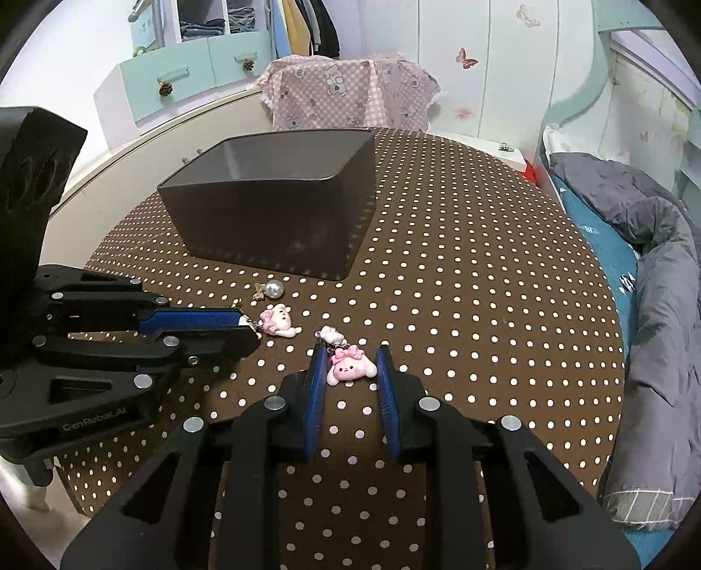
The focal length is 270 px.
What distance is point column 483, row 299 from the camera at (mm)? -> Around 149 millimetres
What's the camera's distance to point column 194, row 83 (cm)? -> Around 64.6 centimetres
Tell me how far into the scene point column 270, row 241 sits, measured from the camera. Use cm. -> Around 15.8 centimetres
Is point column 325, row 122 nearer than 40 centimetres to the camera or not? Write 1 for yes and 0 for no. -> 0
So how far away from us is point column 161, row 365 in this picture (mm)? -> Around 82 millimetres
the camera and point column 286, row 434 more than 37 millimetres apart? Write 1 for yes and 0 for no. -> 1
